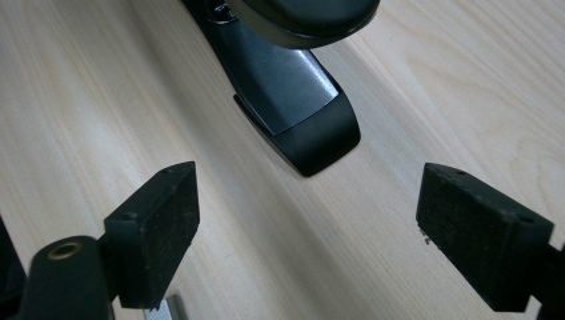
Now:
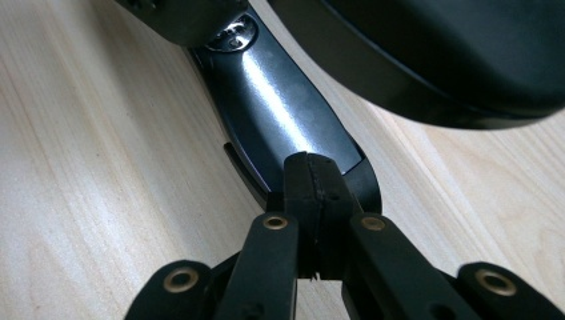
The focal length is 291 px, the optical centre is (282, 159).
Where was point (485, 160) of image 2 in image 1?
[468, 83]
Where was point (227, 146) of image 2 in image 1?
[235, 97]
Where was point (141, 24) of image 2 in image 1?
[165, 11]
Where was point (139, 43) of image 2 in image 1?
[165, 26]
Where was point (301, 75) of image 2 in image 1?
hidden
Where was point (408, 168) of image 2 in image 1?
[389, 98]
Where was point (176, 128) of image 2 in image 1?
[198, 88]
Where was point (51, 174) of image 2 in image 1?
[120, 130]
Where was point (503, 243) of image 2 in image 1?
[478, 154]
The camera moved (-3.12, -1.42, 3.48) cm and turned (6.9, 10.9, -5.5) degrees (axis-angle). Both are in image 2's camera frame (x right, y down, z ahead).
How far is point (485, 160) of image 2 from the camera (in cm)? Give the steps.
Same point in image 1: (468, 83)
Lens distortion: small
With the camera's turn undone = (468, 83) rotated by (-6.9, -10.9, 5.5) degrees = (399, 138)
Disparity in x = 399 - 485 = -86 px
Pixels from centre = 399 - 282 = 117 px
Depth = (focal length * move right - pixels from centre * move ahead) / disparity = (291 * (-3.12) - 117 * 3.48) / (-86) = (-907.92 - 407.16) / (-86) = -1315.08 / (-86) = 15.3 cm
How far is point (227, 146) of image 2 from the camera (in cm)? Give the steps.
Same point in image 1: (235, 97)
Lens distortion: small
With the camera's turn undone = (235, 97) rotated by (-6.9, -10.9, 5.5) degrees = (182, 124)
Disparity in x = 182 - 227 = -45 px
Pixels from centre = 182 - 282 = -100 px
Depth = (focal length * move right - pixels from centre * move ahead) / disparity = (291 * (-3.12) - (-100) * 3.48) / (-45) = (-907.92 - (-348)) / (-45) = -559.92 / (-45) = 12.4 cm
